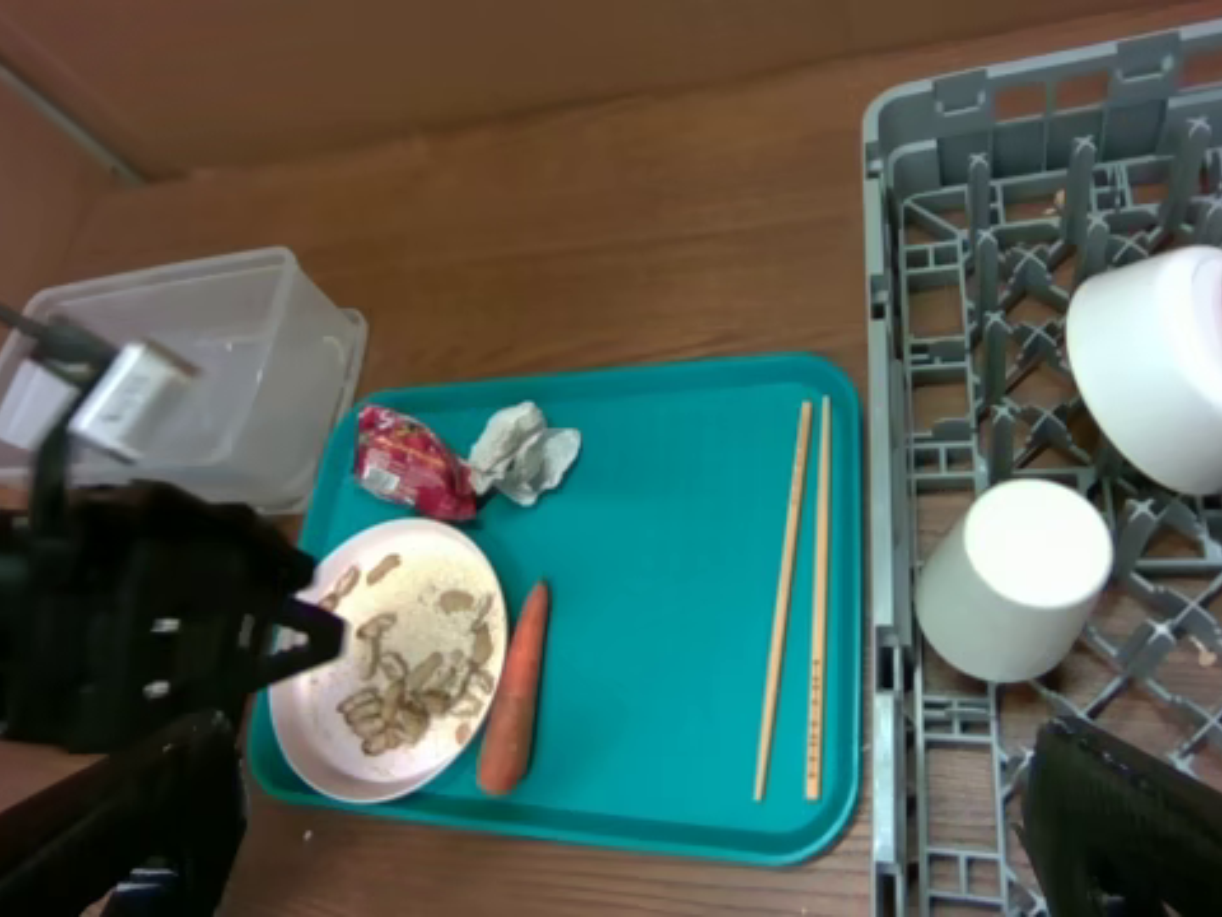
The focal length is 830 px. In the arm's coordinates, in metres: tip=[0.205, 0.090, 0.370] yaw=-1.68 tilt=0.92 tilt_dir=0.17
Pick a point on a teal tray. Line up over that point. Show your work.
Teal tray: at (647, 543)
Spot straight below the gripper: (870, 822)
Gap right in the picture ≈ -0.131 m
Gap up in the picture ≈ 0.168 m
Picture right, in the arm's axes = (cos(yaw), sin(yaw)) = (cos(-1.68), sin(-1.68)) = (-0.109, -0.994)
Picture up, in the arm's axes = (-sin(yaw), cos(yaw)) = (0.994, -0.109)
Move = gap right × picture right + gap up × picture up = -0.131 × (-0.109, -0.994) + 0.168 × (0.994, -0.109) = (0.181, 0.112) m
Goal = tip + move = (0.205, 0.090) + (0.181, 0.112) = (0.386, 0.202) m
Distance to move = √(0.181² + 0.112²) = 0.213 m
Lined up already (within 0.02 m)? 0.213 ≥ 0.02, so no
